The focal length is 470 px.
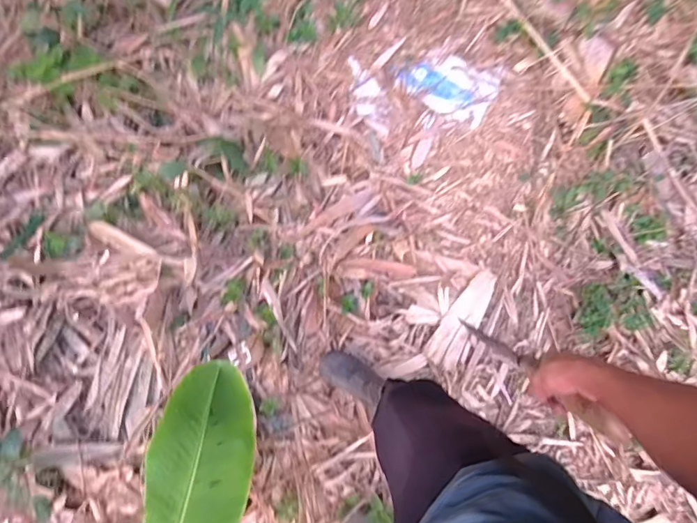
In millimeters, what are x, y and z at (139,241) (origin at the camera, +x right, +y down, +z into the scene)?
(-629, -60, 1399)

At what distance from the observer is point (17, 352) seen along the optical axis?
1.29 metres

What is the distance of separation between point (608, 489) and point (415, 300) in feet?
2.45

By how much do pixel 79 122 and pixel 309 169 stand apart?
0.75 meters

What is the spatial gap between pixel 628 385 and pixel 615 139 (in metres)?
1.30

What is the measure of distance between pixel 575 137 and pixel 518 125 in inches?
7.30

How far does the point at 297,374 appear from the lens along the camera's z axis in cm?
131.7

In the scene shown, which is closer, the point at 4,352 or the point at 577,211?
the point at 4,352

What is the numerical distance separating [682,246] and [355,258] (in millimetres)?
1038

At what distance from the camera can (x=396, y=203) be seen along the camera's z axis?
1498 millimetres

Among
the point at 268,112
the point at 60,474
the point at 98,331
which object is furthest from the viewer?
the point at 268,112

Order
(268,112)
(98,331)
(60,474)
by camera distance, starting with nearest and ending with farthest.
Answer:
(60,474)
(98,331)
(268,112)

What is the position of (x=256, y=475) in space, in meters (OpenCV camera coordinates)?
(-0.243, 0.567, 1.236)

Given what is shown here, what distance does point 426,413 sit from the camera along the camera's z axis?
82.4 cm

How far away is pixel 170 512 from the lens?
0.74m

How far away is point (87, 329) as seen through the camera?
1.36m

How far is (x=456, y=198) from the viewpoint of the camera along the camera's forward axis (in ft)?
4.97

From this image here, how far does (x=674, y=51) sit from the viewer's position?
1571mm

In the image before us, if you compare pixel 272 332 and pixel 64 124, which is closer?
pixel 272 332

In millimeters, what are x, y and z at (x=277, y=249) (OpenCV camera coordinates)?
(-221, -38, 1441)

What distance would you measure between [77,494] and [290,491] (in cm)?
56.0

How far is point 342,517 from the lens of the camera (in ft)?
4.02
